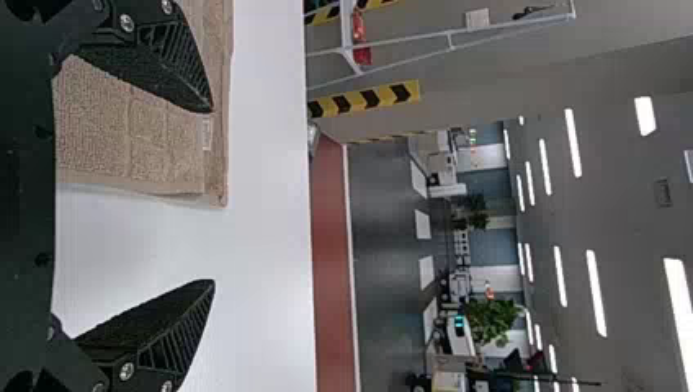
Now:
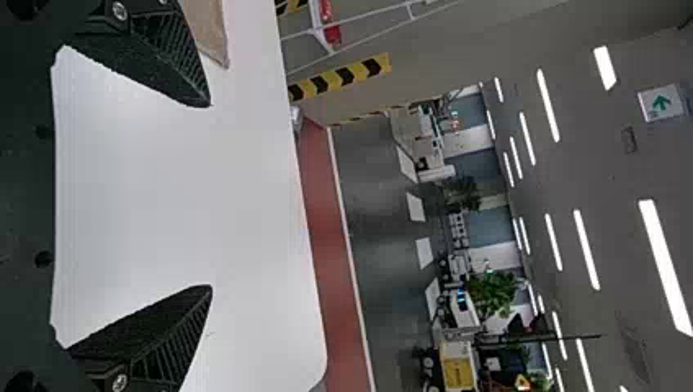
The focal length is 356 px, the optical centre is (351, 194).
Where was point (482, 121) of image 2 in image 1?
[499, 140]
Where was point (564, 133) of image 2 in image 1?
[587, 169]
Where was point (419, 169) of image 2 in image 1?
[430, 184]
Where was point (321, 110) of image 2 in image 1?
[339, 128]
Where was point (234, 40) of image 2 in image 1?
[243, 144]
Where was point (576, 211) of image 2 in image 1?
[589, 251]
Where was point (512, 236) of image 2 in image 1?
[515, 259]
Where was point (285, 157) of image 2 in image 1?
[297, 294]
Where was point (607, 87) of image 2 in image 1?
[643, 132]
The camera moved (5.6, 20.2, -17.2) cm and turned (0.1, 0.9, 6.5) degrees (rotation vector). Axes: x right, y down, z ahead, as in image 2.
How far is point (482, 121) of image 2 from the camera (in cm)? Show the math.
Same point in image 1: (499, 140)
Lens distortion: small
With the camera's turn undone = (499, 140) rotated by (-0.1, -0.9, -6.5) degrees = (485, 125)
Shift in y = 125 − 121 = 4 px, too small to triangulate
Estimated depth ≈ 1013.3 cm
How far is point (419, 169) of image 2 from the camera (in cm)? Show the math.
Same point in image 1: (430, 184)
Lens distortion: small
With the camera's turn undone = (430, 184) rotated by (-0.1, -0.9, -6.5) degrees = (423, 176)
Shift in y = 176 − 169 = 7 px, too small to triangulate
Estimated depth ≈ 933.3 cm
